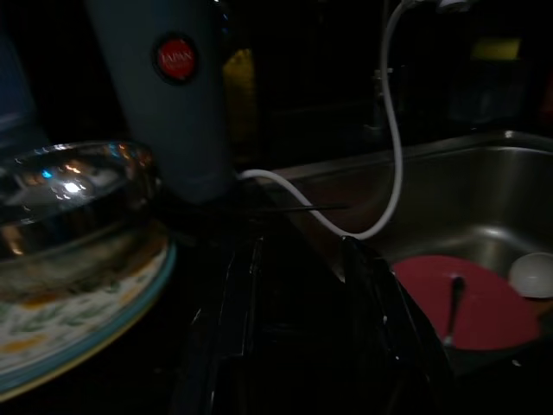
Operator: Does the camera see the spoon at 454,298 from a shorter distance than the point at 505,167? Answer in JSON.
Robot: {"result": true}
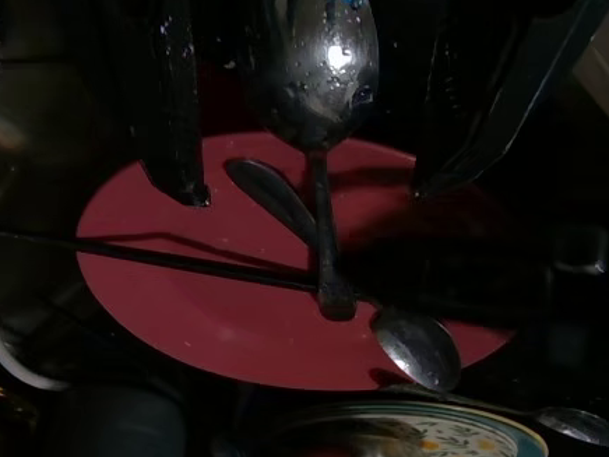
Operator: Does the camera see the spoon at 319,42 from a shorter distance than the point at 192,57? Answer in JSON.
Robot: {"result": false}
